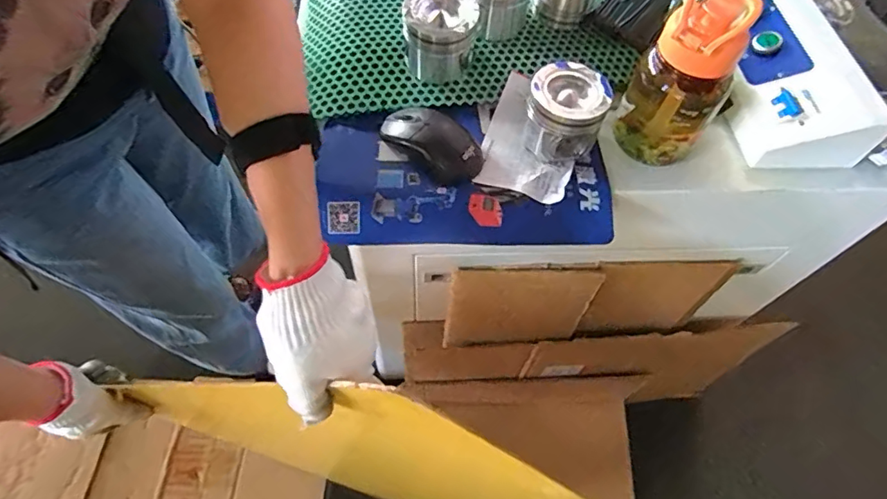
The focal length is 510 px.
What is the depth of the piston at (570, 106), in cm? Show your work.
Endpoints: (566, 60), (566, 165)
Actual size ≈ 10.8 cm
Size in pixels = 165 - 60 = 105 px
Distance from the camera = focal length × actual size / size in pixels = 510 × 10.8 / 105 = 52.5 cm
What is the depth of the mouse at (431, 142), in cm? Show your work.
Endpoints: (394, 112), (474, 177)
Actual size ≈ 10.7 cm
Size in pixels = √((474 - 394)² + (177 - 112)²) = 103 px
Distance from the camera = focal length × actual size / size in pixels = 510 × 10.7 / 103 = 53.0 cm
